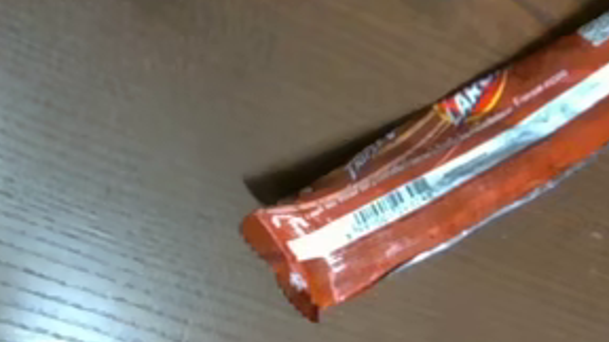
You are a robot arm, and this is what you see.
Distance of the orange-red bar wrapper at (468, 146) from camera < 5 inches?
No.
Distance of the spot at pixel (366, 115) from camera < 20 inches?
Yes.
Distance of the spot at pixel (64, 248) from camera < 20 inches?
Yes.
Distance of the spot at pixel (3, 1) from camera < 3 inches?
No.
